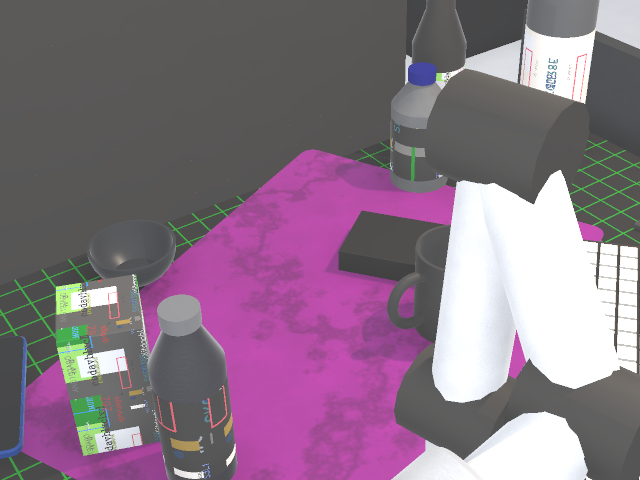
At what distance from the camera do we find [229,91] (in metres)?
1.319

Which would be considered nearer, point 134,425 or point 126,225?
point 134,425

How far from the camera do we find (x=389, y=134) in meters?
1.532

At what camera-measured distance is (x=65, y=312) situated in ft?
2.431

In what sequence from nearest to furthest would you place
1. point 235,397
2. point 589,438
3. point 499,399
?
point 589,438
point 499,399
point 235,397

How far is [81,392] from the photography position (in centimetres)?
74.5

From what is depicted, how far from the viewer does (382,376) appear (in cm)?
84.9

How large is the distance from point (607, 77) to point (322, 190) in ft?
1.214

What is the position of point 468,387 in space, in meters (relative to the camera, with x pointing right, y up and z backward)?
(0.083, -0.082, -0.546)

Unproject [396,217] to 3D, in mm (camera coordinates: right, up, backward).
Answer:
(79, 23, -1005)

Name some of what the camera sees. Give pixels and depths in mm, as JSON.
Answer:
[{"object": "bowl", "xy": [133, 250], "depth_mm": 997}, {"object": "bottle", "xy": [191, 395], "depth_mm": 689}]

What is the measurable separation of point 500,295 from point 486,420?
0.076m

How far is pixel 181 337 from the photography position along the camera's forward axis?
0.678m

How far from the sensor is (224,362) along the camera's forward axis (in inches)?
27.72

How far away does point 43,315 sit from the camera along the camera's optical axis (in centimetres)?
93.1

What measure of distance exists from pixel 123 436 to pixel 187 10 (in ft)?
2.060

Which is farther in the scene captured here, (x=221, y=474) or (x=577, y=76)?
(x=577, y=76)

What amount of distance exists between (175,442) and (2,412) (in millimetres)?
185
